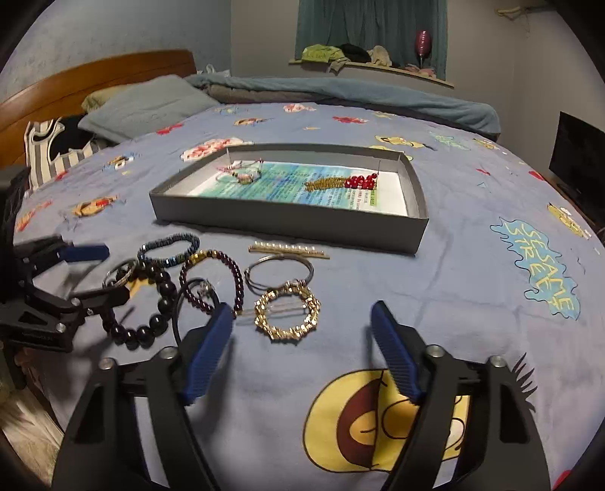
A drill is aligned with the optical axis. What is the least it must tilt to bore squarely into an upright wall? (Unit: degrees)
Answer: 40°
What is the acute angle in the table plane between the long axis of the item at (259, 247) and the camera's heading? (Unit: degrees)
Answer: 77°
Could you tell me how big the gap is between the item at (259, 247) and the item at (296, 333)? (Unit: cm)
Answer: 3.4 cm
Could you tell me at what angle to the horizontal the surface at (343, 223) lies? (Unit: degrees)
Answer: 89°
